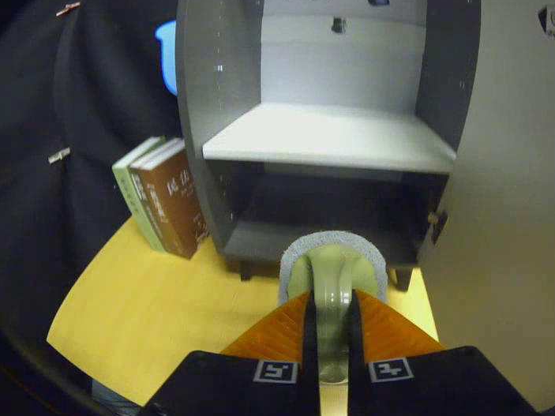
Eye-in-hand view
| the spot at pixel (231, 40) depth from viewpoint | 322mm |
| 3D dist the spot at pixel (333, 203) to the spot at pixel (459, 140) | 295mm |
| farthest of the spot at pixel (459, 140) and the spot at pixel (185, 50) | the spot at pixel (459, 140) |
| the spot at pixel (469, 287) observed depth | 215mm |
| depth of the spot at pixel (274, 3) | 372mm |
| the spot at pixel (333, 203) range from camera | 521mm |
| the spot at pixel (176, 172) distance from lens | 482mm |
